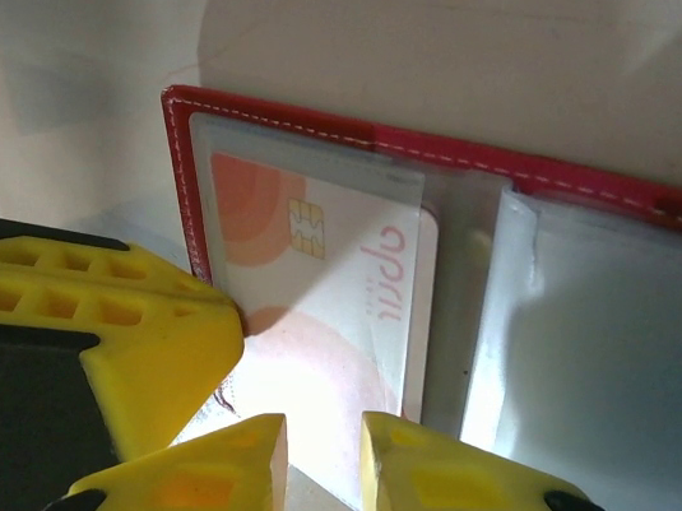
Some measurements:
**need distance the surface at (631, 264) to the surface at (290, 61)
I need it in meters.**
approximately 0.066 meters

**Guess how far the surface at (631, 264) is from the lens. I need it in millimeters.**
approximately 65 millimeters

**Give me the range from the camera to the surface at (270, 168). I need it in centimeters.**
approximately 9.8 centimeters

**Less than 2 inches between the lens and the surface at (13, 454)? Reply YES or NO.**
NO

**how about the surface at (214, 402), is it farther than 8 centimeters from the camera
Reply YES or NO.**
YES

